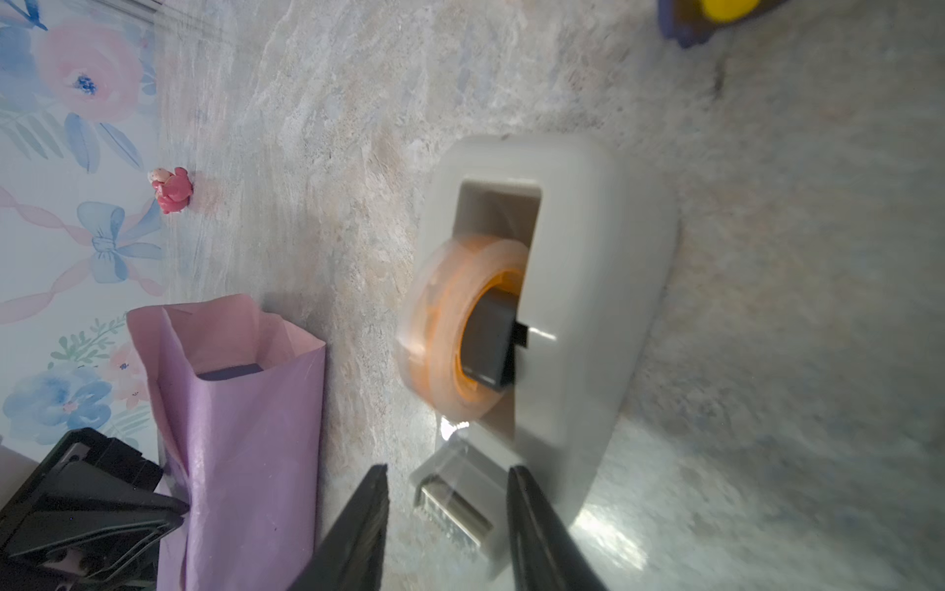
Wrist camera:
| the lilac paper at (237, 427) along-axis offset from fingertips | 7.6 centimeters |
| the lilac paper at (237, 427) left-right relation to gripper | left |
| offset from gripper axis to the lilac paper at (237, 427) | left by 11.7 centimeters and down by 6.0 centimeters |
